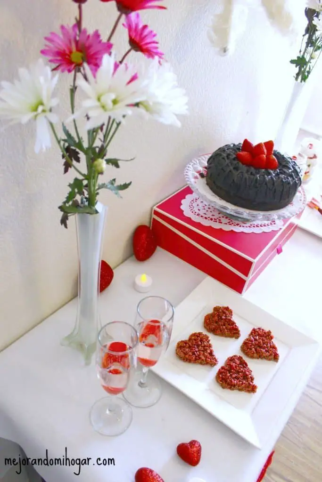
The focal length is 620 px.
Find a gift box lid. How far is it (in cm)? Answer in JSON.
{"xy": [219, 235], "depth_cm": 159.1}
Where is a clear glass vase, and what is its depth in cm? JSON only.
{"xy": [87, 282], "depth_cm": 130.7}
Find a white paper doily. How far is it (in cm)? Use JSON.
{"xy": [221, 220], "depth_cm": 165.0}
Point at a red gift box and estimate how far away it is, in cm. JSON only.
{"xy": [216, 244], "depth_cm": 157.4}
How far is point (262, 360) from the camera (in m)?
1.450
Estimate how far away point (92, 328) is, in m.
1.373
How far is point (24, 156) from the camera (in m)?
1.222
